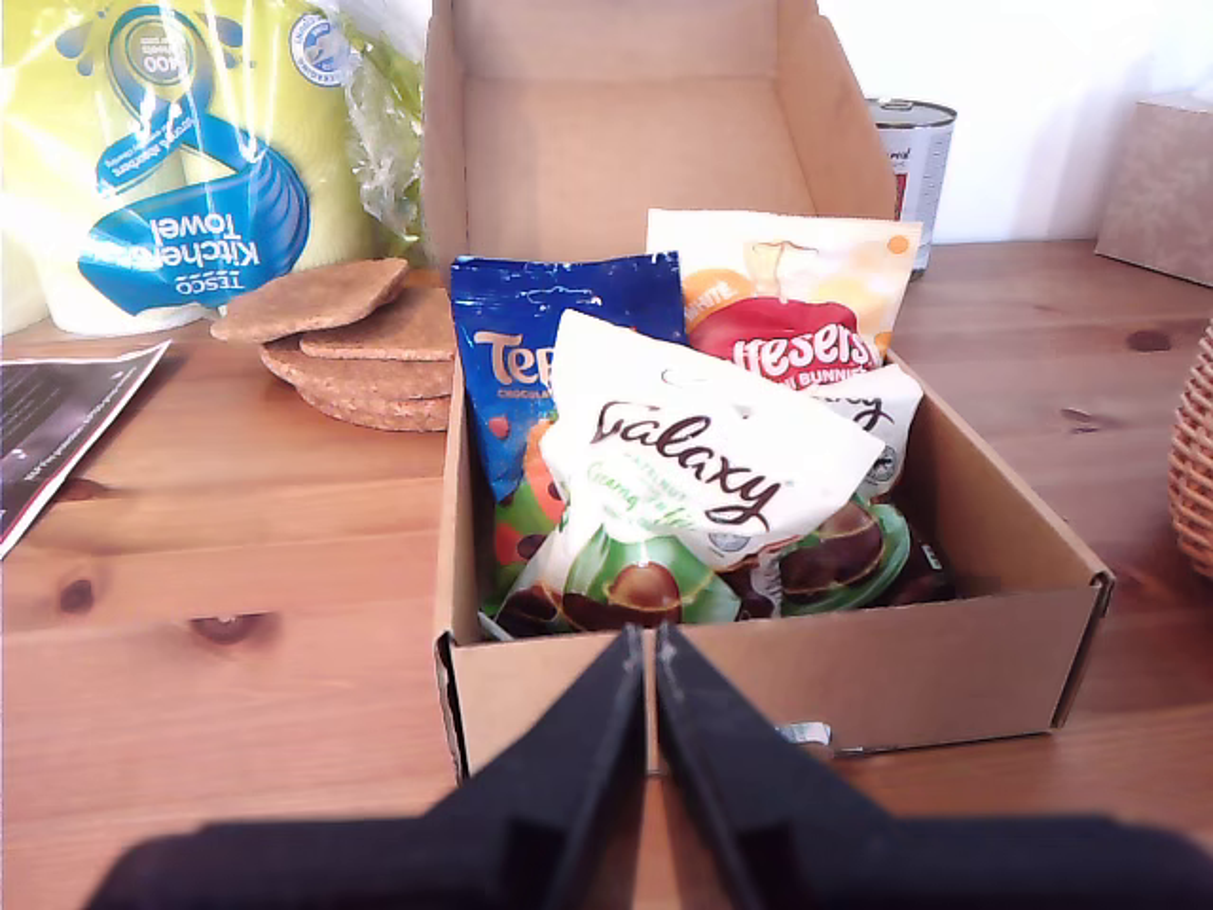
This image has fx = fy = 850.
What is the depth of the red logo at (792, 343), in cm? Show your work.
Actual size ≈ 8.5 cm
Edge pixels: (688, 333), (876, 352)
Size in pixels = sqrt((876 - 688)^2 + (352 - 333)^2) = 189 px
Depth = focal length * actual size / size in pixels = 850 * 8.5 / 189 = 38.2 cm
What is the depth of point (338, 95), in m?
0.508
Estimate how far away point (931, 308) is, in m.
0.613
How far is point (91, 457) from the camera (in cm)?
43.4
